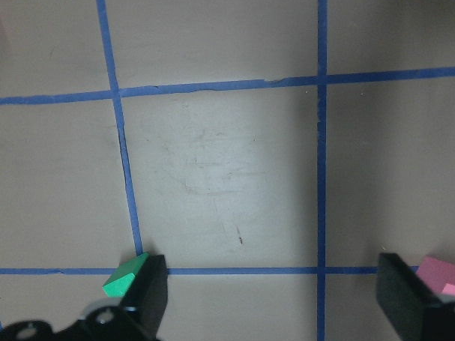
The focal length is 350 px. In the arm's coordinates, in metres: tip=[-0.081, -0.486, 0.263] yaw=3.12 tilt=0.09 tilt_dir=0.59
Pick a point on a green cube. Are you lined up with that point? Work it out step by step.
Green cube: at (117, 285)
Spot straight below the gripper: (276, 151)
Offset right in the picture ≈ -0.191 m
Offset up in the picture ≈ -0.153 m
Picture right, in the arm's axes = (cos(yaw), sin(yaw)) = (cos(3.12), sin(3.12)) = (-1.000, 0.022)
Picture up, in the arm's axes = (-sin(yaw), cos(yaw)) = (-0.022, -1.000)
Move = offset right × picture right + offset up × picture up = -0.191 × (-1.000, 0.022) + (-0.153) × (-0.022, -1.000) = (0.194, 0.149) m
New position = tip + move = (-0.081, -0.486) + (0.194, 0.149) = (0.113, -0.337) m
Length of the move = √(0.194² + 0.149²) = 0.245 m
Lined up (within 0.02 m)? 0.245 ≥ 0.02, so no
